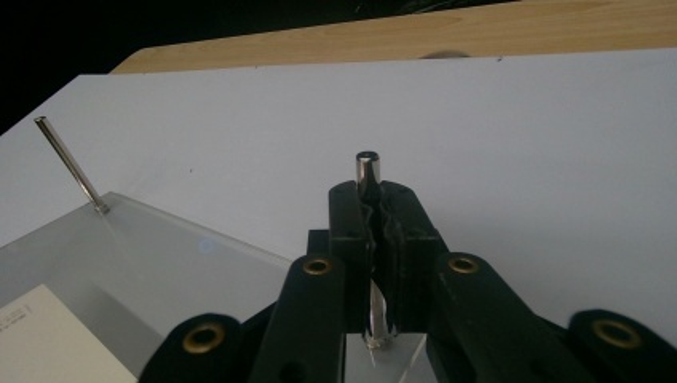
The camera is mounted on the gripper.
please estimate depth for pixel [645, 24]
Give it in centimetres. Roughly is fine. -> Maybe 20 cm.
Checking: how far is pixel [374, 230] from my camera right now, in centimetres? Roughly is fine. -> Approximately 9 cm.
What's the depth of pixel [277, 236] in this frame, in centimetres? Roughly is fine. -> I'd say 17 cm.
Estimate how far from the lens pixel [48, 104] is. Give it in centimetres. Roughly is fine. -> Depth: 47 cm.
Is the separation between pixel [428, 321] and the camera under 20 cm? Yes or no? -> Yes.
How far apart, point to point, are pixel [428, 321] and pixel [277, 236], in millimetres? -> My estimate is 108 mm.
